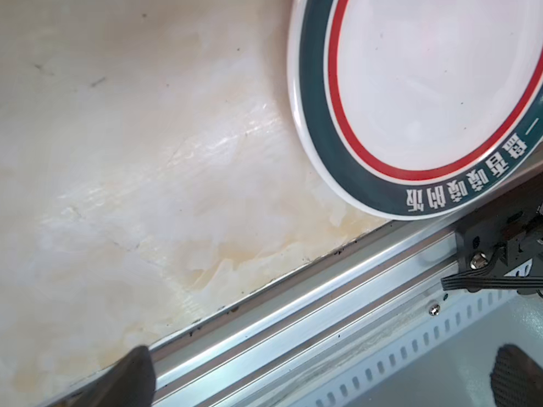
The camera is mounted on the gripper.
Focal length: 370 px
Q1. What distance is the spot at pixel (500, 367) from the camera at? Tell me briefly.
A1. 9.0 centimetres or so.

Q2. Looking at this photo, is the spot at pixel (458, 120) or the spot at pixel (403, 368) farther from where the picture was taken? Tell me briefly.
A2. The spot at pixel (403, 368) sits farther back.

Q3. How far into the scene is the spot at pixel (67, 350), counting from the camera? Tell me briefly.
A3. The spot at pixel (67, 350) sits about 21.6 centimetres away.

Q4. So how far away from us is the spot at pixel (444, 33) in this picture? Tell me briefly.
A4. I'd say 17.3 centimetres.

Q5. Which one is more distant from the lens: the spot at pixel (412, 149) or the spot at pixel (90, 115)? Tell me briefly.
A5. That would be the spot at pixel (412, 149).

